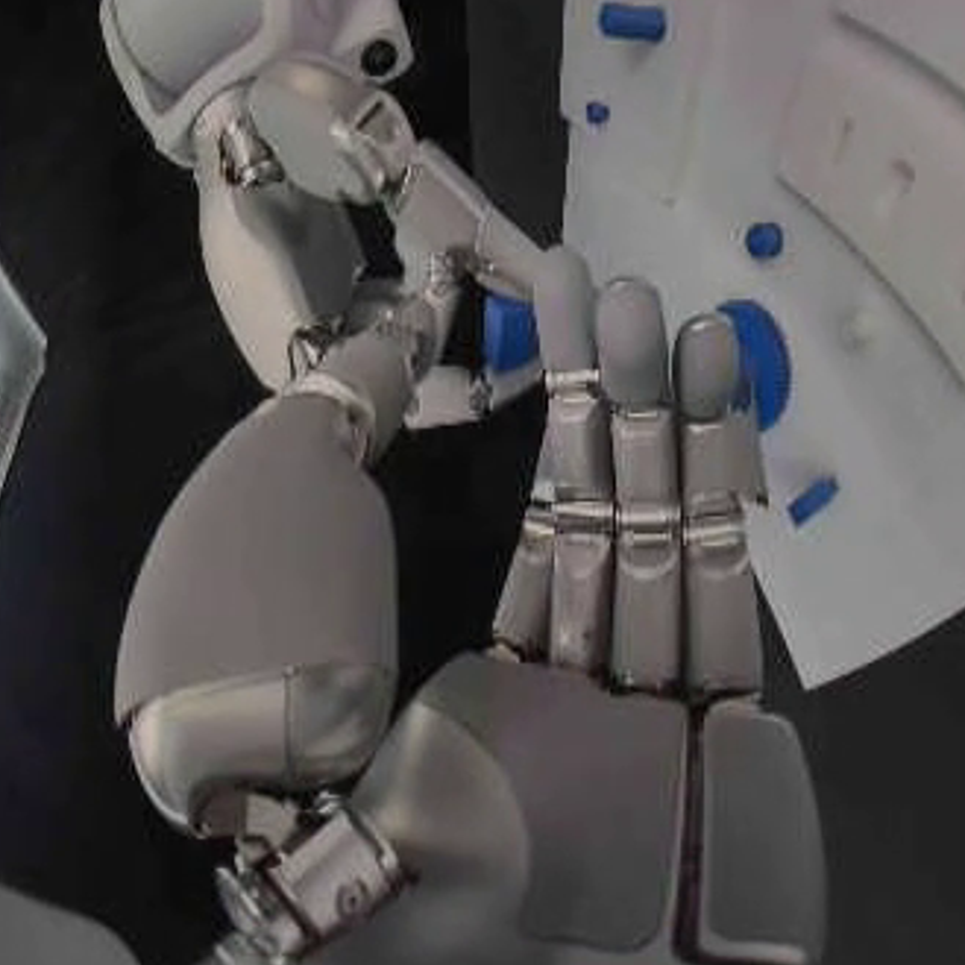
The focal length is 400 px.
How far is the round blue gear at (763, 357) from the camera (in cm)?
16.9
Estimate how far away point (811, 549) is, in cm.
16.8
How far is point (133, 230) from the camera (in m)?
0.985
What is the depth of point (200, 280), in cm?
106.7
